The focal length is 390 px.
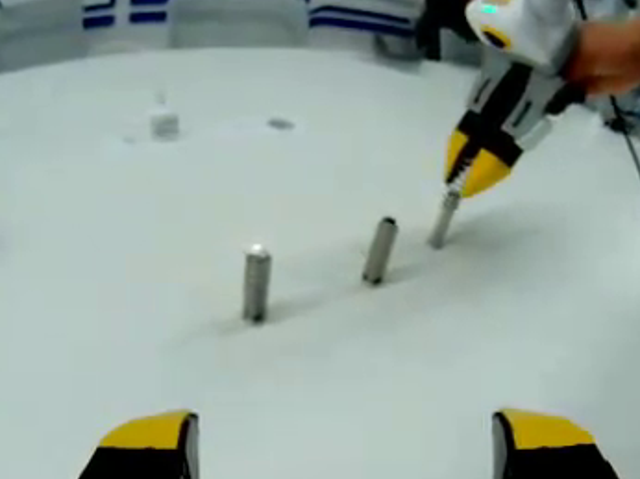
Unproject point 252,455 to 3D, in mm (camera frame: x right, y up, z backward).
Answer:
(-37, -114, -183)

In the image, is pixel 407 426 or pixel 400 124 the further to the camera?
pixel 400 124

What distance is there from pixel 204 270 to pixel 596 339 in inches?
13.47

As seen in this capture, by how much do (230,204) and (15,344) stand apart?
22.9 centimetres

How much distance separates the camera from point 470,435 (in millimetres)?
206

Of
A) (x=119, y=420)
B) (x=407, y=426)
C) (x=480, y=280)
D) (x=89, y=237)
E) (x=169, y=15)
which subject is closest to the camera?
(x=119, y=420)

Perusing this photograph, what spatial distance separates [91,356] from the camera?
210 mm

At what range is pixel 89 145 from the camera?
0.42m

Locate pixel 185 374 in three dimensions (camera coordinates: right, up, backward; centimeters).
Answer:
(-8.1, -8.1, -21.7)

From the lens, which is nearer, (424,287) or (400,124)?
(424,287)

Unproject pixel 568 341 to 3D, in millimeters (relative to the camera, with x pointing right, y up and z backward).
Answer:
(210, -88, -278)

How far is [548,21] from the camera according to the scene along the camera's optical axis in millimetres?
205

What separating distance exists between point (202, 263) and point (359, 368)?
143 mm

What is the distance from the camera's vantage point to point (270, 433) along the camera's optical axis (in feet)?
0.64

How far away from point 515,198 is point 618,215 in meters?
0.24

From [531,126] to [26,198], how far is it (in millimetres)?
466

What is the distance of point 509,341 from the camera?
273 mm

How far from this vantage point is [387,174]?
18.34 inches

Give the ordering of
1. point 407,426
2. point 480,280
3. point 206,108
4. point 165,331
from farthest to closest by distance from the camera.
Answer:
point 206,108, point 480,280, point 165,331, point 407,426

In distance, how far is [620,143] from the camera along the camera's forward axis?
1.03 meters

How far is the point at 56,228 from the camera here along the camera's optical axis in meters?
0.29

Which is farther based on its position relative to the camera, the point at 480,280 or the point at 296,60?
the point at 296,60

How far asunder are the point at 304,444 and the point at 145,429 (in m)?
0.13
